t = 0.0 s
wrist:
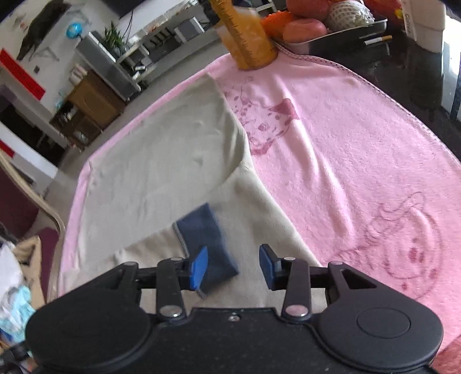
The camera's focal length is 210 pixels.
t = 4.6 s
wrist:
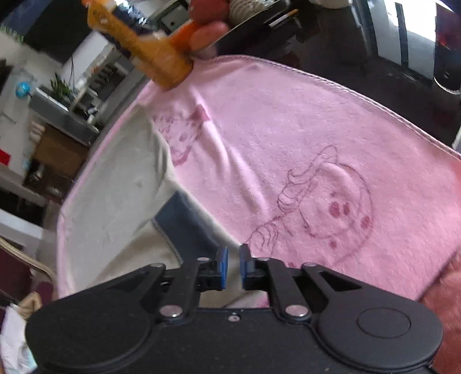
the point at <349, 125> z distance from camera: 15.5 centimeters.
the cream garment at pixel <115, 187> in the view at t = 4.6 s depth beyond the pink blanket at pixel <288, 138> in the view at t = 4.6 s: 15.2 centimeters.
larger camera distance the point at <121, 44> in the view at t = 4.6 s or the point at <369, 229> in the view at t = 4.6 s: The point at <121, 44> in the view at t = 4.6 s.
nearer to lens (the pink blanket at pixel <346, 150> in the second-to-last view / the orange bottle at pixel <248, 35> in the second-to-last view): The pink blanket.
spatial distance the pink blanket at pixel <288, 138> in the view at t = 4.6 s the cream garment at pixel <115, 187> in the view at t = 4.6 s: 30.1 centimeters.
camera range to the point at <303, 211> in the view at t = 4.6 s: 15.3 centimeters.
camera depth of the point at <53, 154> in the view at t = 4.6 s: 159.9 centimeters.
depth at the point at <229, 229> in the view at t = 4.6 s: 18.0 centimeters.
